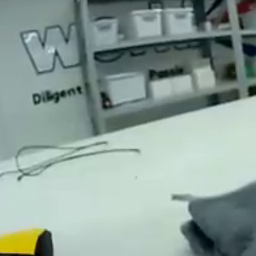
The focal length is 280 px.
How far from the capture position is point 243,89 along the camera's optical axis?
10.009 ft

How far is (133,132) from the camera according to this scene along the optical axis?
1.231 m

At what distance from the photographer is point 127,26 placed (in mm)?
2726

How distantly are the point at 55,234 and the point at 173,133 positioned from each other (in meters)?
0.677

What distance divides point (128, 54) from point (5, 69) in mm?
1520

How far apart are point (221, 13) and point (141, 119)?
6.492ft

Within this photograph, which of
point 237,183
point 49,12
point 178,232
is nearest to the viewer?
point 178,232

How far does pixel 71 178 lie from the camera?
802 millimetres

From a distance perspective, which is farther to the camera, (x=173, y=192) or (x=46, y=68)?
(x=46, y=68)

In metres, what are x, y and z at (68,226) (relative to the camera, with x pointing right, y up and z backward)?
(-0.126, -0.190, -0.517)

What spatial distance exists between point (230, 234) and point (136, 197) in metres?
0.314

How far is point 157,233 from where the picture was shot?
1.418ft

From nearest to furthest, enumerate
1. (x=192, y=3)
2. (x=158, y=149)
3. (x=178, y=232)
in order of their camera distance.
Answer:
(x=178, y=232), (x=158, y=149), (x=192, y=3)

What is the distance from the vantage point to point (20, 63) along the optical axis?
9.721 ft

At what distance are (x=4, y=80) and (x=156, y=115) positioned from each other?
75.56 inches

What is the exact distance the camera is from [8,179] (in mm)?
901

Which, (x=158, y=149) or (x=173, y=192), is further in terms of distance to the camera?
(x=158, y=149)

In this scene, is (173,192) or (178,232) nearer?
(178,232)

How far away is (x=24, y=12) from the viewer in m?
2.883

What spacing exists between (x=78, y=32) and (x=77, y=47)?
0.614ft

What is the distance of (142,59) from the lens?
11.282 ft

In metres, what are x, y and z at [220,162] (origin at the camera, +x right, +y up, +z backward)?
(0.229, -0.089, -0.667)

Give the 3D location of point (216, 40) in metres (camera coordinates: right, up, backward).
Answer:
(1.231, 1.279, -3.703)
